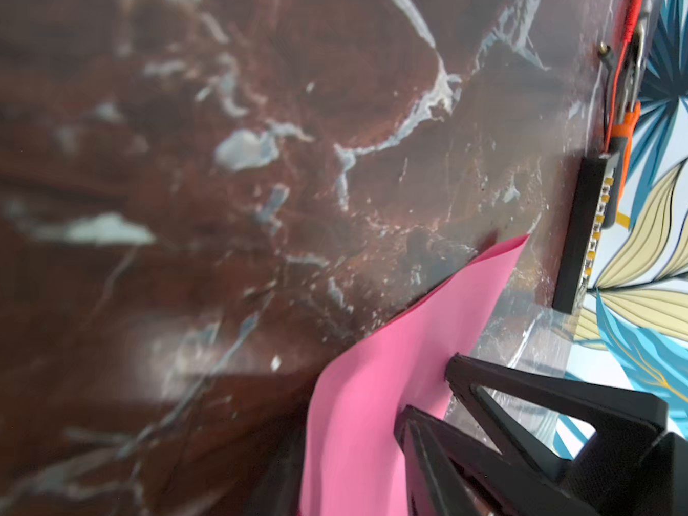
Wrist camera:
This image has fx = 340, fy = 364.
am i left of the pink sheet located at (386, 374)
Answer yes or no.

yes

